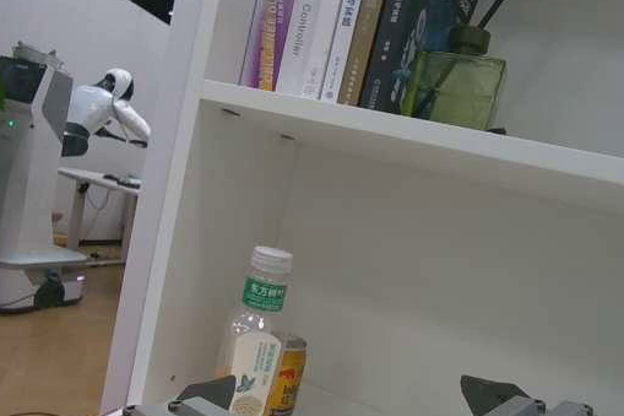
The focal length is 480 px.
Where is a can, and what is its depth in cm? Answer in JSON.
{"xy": [291, 374], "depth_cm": 55.6}
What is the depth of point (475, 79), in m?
0.476
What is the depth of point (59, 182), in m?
3.707
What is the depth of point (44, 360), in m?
2.146
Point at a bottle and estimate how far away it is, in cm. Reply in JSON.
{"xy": [454, 86], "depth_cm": 48.5}
